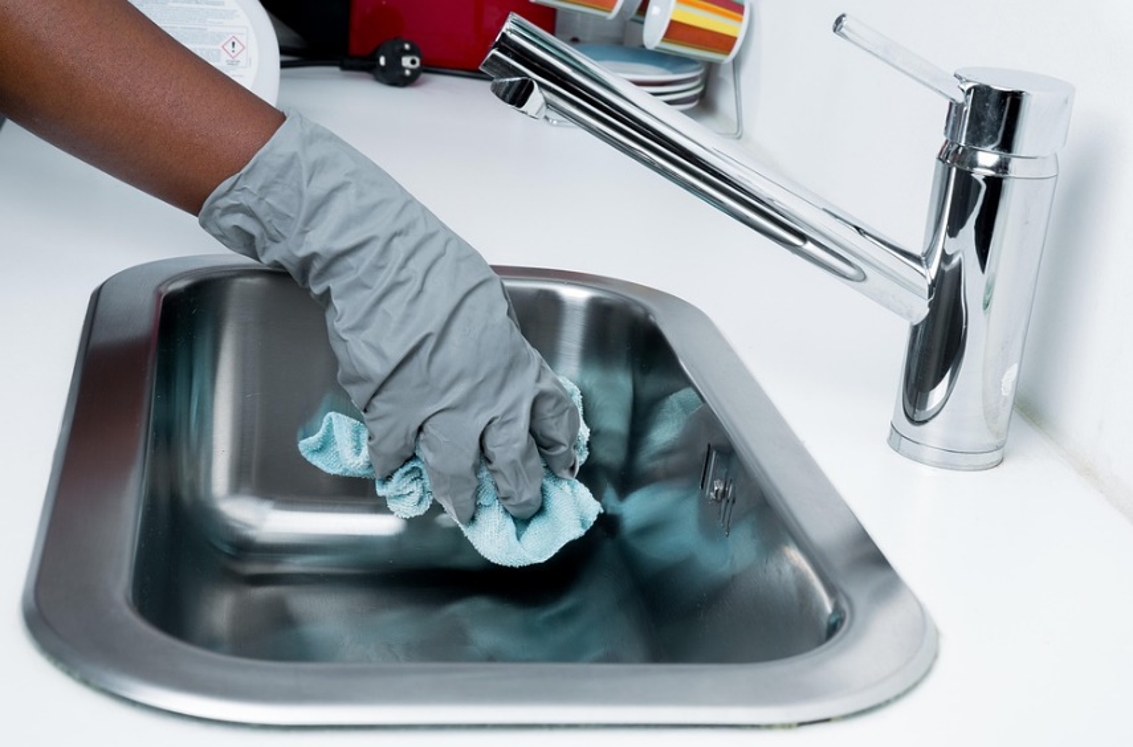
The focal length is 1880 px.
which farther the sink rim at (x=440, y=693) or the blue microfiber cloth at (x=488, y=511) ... the blue microfiber cloth
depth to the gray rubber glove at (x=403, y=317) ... 96 centimeters
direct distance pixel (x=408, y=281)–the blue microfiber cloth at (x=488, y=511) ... 13 centimeters
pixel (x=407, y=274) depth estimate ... 97 centimeters
